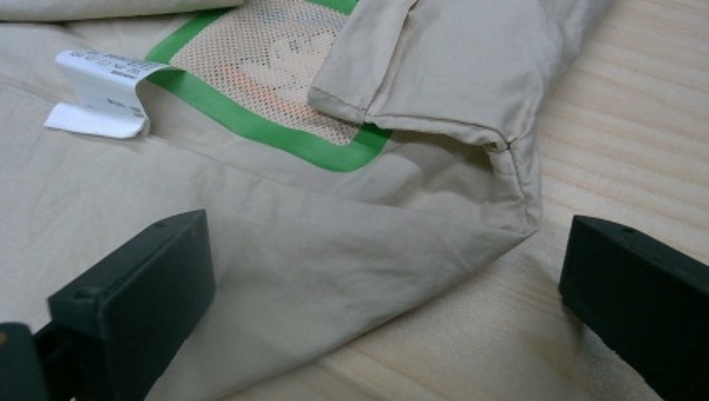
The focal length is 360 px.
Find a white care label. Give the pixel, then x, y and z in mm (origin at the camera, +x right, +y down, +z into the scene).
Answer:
(101,104), at (-79, -30, 113)

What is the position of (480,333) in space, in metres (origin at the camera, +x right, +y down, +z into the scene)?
(0.032, 0.034, 0.091)

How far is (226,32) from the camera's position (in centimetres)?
13.9

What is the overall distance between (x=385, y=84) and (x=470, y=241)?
0.055m

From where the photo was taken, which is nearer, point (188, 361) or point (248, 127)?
point (188, 361)

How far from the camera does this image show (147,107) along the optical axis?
0.120m

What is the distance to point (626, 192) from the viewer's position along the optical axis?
4.36 inches

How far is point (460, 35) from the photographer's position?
0.356 ft

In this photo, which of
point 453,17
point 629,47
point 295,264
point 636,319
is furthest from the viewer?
point 629,47

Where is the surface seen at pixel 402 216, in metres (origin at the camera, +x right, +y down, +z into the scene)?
(0.012, 0.004, 0.094)

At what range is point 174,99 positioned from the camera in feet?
0.401

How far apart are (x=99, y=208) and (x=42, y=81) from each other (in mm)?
61

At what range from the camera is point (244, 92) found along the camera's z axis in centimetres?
12.7

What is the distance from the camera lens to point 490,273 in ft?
0.324

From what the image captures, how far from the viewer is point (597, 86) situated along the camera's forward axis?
5.14 inches

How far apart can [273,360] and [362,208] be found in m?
0.043

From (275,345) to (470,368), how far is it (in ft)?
0.156

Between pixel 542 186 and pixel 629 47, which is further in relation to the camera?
pixel 629 47
